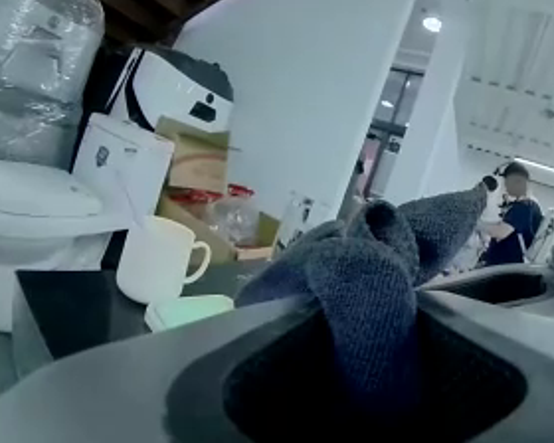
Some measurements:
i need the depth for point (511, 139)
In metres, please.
Roughly 3.476 metres

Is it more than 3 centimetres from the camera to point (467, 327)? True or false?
True

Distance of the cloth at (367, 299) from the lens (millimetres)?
Roughly 89 millimetres

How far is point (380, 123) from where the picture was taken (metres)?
Roughly 5.359 metres

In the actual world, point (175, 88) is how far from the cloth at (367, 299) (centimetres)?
Roughly 142.8 centimetres

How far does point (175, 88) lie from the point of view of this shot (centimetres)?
Roughly 128.3 centimetres

